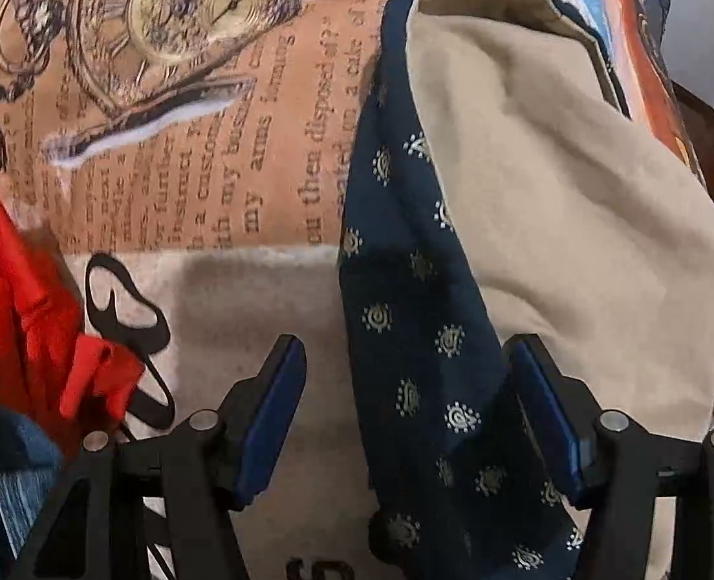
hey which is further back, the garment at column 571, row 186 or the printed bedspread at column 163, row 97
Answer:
printed bedspread
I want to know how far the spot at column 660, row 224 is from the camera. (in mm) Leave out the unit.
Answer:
99
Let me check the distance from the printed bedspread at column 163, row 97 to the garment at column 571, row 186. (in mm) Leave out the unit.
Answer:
178
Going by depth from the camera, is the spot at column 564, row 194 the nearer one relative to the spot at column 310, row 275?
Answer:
yep
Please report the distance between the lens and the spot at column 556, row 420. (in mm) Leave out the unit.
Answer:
74
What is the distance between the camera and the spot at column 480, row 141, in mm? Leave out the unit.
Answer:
110
